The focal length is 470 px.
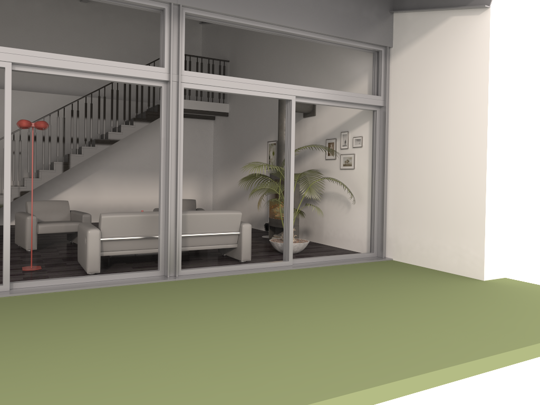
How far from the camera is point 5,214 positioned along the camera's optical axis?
448 cm

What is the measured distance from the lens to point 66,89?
38.8 feet

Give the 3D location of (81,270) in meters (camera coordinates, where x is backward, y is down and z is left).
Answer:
(-5.64, 1.04, 2.27)

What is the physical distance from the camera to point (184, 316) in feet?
12.6

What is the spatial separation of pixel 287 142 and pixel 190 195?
22.3 ft

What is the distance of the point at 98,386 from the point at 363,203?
5385mm

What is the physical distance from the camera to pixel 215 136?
12.6m

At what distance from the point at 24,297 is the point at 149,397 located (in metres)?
2.56

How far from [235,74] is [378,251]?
6416mm

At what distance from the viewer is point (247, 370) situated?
2.80 meters

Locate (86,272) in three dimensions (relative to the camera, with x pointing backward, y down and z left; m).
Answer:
(-5.49, 1.04, 2.15)

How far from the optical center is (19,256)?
257 inches

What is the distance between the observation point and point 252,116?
10.7 m

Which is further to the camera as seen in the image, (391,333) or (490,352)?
(391,333)

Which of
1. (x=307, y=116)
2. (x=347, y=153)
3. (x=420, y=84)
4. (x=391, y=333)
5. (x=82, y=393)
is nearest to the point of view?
(x=82, y=393)

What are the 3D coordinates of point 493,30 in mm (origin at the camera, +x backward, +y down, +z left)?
(-5422, -1788, -2591)

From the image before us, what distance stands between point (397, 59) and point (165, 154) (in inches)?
142

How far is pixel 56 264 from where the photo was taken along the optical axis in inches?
234

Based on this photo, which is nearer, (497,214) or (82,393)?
(82,393)

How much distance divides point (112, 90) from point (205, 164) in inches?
127

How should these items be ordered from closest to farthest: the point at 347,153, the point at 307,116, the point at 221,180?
the point at 347,153, the point at 307,116, the point at 221,180

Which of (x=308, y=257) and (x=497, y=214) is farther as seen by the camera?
(x=308, y=257)

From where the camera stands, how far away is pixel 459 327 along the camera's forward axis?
3.70 meters
